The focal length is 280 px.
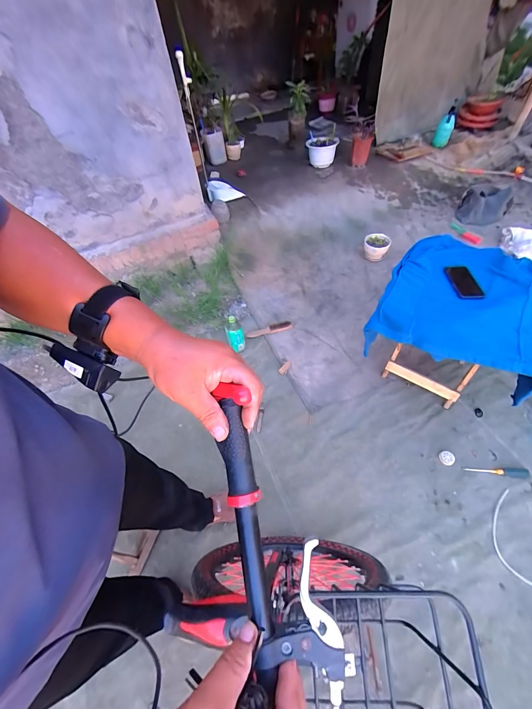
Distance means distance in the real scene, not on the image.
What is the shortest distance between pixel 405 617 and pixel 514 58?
2726mm

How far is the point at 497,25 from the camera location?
168.6cm

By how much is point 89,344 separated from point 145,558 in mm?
1019

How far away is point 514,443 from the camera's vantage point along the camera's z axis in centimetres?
107.9

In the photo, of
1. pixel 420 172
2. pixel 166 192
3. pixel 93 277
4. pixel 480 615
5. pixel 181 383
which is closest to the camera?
pixel 181 383

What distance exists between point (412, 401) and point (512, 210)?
1.402 metres

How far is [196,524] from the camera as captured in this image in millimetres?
948

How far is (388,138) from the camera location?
2046mm

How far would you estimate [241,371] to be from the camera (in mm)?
290

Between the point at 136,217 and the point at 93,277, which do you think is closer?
the point at 93,277

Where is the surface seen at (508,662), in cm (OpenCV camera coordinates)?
(65.6, 83.5, 77.1)

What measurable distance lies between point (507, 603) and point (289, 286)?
1.621 m

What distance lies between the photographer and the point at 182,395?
278 millimetres

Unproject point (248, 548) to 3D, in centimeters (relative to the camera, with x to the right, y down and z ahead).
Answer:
(-1.6, 18.3, 26.9)

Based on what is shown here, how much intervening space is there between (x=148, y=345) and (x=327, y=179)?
237.6cm

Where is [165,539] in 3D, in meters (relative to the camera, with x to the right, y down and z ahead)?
(-0.363, 0.665, 1.024)

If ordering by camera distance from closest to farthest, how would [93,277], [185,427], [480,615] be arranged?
[93,277] → [480,615] → [185,427]

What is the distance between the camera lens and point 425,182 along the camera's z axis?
187.7 cm

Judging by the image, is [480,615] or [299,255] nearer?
[480,615]

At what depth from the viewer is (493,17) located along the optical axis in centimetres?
163.6

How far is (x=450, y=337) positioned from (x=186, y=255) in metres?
1.661

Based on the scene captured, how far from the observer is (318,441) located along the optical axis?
1203mm

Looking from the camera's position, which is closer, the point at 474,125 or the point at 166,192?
the point at 166,192
